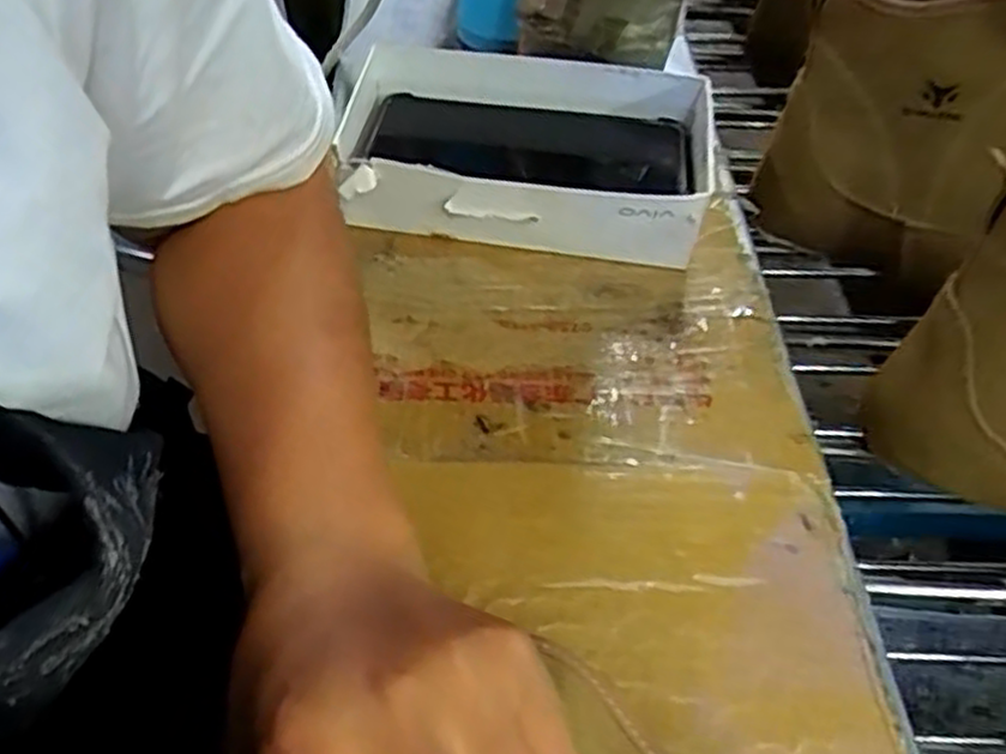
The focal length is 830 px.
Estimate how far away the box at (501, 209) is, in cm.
44.8
